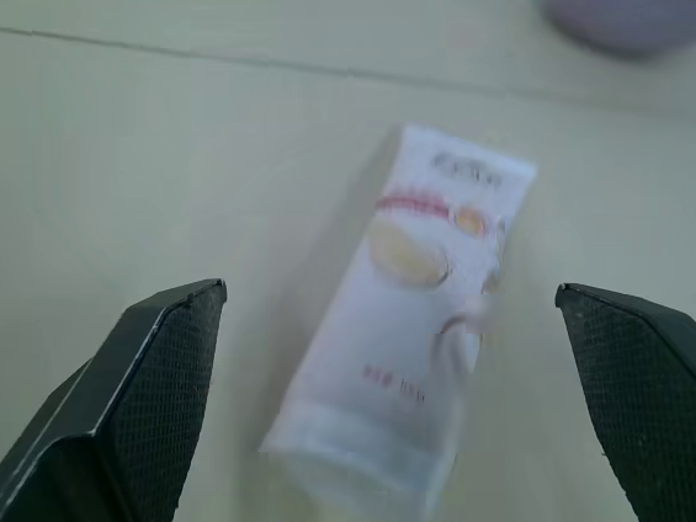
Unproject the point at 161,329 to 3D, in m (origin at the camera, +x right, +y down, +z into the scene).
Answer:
(-0.027, 0.010, 0.071)

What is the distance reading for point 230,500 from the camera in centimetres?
11.1

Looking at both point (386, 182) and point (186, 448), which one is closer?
point (186, 448)

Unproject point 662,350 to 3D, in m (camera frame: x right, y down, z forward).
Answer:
(0.045, 0.013, 0.070)

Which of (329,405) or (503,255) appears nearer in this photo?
(329,405)

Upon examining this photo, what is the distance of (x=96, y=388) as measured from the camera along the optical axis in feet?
0.198

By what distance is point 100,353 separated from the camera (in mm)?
66

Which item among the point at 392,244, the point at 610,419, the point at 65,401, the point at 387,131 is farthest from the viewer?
the point at 387,131

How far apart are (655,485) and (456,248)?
4.07 inches

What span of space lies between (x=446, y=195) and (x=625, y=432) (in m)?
0.121

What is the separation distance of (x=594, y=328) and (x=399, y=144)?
0.141m

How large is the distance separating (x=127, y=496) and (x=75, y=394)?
0.014 m

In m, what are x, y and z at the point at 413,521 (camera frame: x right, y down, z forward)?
(0.015, 0.060, 0.110)

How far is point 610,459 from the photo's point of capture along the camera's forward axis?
0.263 ft

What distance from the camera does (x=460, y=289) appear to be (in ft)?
0.500

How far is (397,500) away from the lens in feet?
0.366

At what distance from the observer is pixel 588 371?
0.090 meters

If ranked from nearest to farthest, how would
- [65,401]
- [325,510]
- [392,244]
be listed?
[65,401], [325,510], [392,244]

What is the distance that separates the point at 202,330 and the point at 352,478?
54mm

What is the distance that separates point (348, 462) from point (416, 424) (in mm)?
19

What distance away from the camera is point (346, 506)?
0.377 feet

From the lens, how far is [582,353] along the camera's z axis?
93 millimetres

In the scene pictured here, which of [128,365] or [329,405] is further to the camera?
[329,405]
